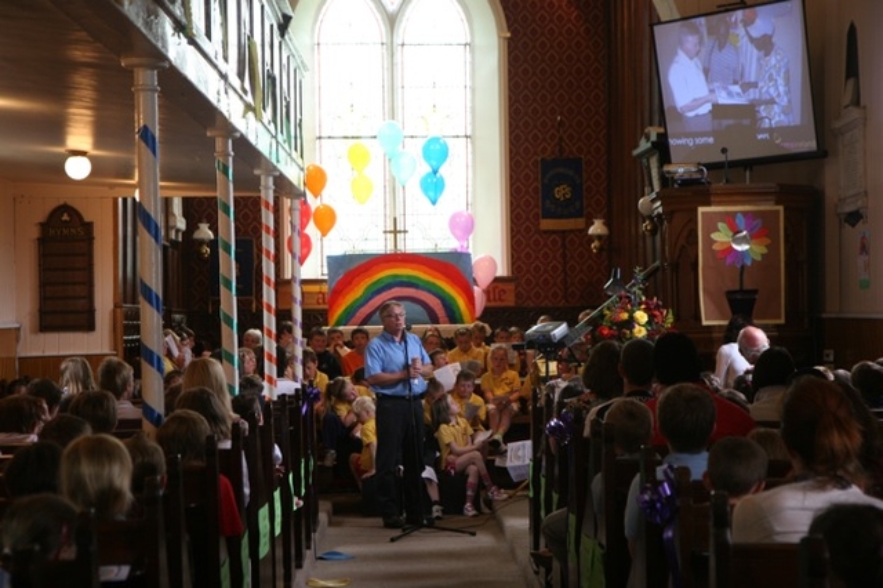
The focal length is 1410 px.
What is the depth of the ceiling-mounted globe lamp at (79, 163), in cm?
1198.4
